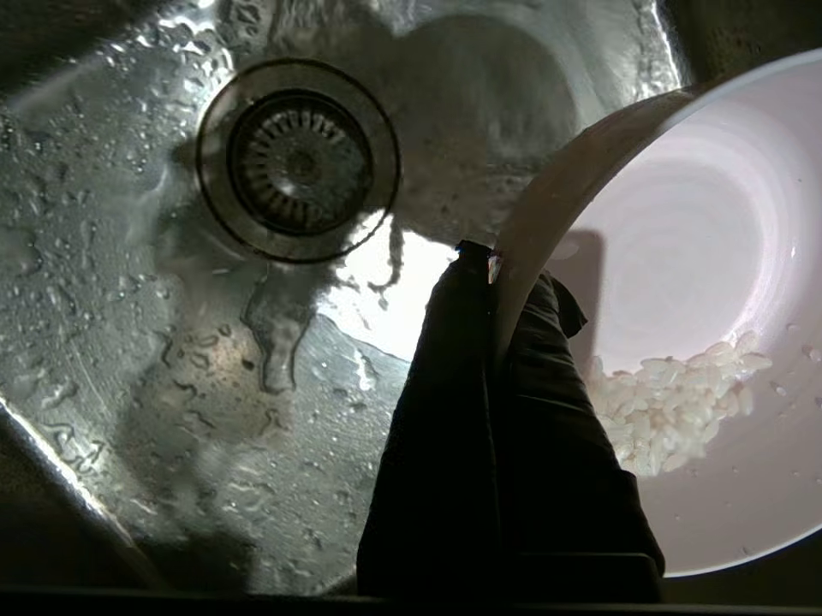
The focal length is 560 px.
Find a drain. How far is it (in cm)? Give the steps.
Position in the image: (296, 161)
Endpoints: (197, 161), (398, 161)
Span in the image = 398 − 197 = 201 px
Actual span ≈ 11.8 cm
Distance = focal length × actual span ÷ span in the image = 560 × 11.8 ÷ 201 = 32.9 cm
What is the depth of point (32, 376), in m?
0.346
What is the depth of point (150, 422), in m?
0.365
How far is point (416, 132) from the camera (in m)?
0.337
